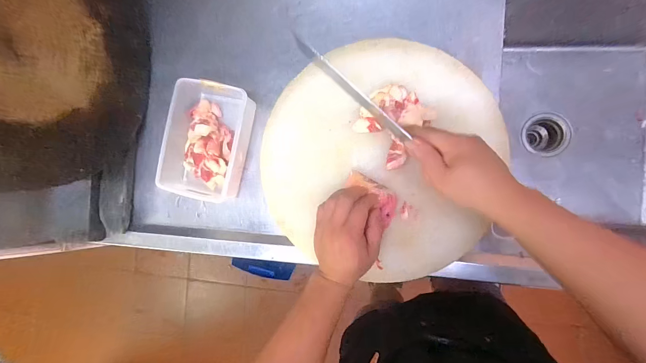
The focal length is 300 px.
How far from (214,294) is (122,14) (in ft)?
4.383

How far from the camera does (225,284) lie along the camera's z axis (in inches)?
58.27

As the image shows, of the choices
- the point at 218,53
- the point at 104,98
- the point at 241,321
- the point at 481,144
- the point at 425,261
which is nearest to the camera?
the point at 481,144

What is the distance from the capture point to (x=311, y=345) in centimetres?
36.2

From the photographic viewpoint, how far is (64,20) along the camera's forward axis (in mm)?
445

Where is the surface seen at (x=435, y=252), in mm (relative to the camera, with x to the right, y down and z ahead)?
(174, 110, 457)

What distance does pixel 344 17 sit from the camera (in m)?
0.539

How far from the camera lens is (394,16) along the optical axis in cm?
52.8

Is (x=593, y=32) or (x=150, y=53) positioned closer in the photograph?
(x=150, y=53)

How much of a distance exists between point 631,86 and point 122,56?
113.7 cm

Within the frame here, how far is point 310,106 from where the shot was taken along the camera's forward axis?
49.9 cm

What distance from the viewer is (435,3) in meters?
0.518

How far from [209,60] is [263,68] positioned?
0.112 metres

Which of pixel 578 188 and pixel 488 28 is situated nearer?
pixel 488 28

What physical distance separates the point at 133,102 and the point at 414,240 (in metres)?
0.584

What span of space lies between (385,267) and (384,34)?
0.406 m

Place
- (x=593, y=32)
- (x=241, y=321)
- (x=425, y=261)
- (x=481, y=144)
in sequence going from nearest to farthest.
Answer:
(x=481, y=144) < (x=425, y=261) < (x=593, y=32) < (x=241, y=321)

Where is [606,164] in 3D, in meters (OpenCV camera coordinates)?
(0.698, -0.041, 0.728)

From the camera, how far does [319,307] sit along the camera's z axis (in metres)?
0.392

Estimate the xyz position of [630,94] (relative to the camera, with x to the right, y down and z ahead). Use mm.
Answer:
(753, -214, 725)

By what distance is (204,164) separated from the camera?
56.0cm

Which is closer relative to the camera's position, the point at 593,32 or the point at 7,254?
the point at 7,254

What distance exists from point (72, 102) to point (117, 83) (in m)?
0.093
